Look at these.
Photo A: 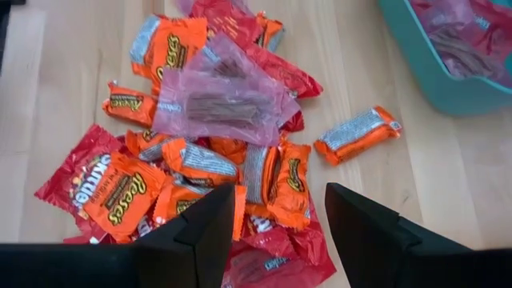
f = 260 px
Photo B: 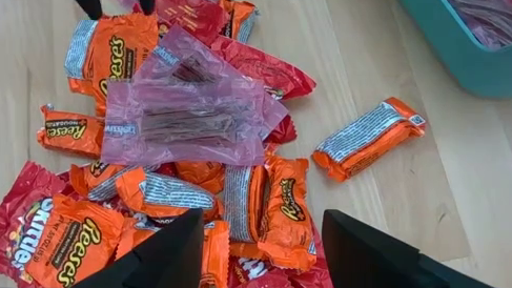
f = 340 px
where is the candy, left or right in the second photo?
Right.
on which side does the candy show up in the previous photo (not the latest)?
Right.
